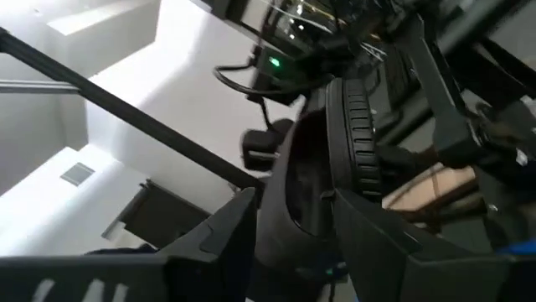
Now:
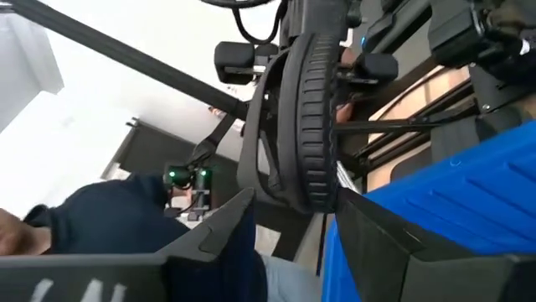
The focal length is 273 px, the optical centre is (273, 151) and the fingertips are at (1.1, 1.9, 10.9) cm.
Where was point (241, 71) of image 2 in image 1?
[263, 156]
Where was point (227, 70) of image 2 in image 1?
[251, 154]
